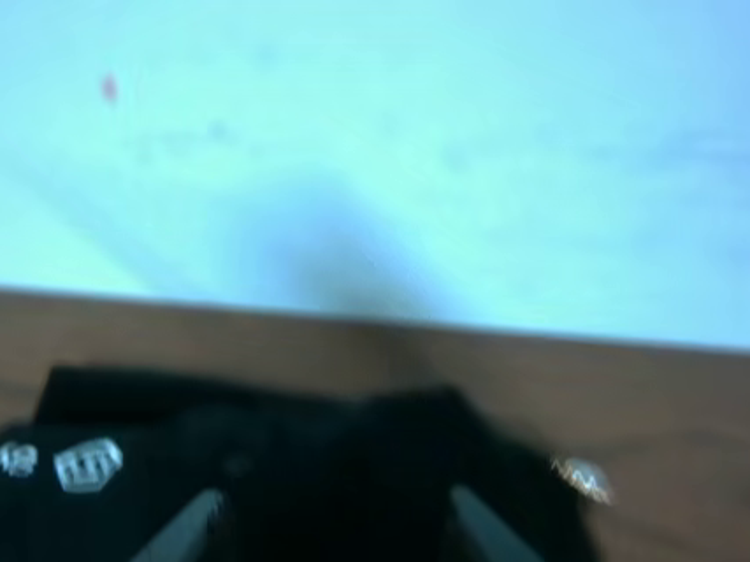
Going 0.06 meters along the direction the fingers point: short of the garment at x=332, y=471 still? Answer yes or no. yes
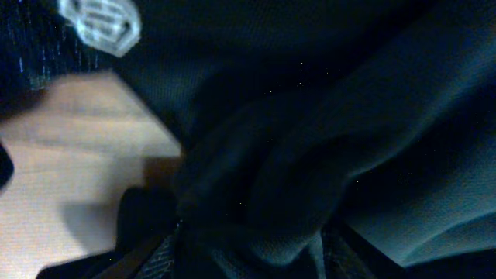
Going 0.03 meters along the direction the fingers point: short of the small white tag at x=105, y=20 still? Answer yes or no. no
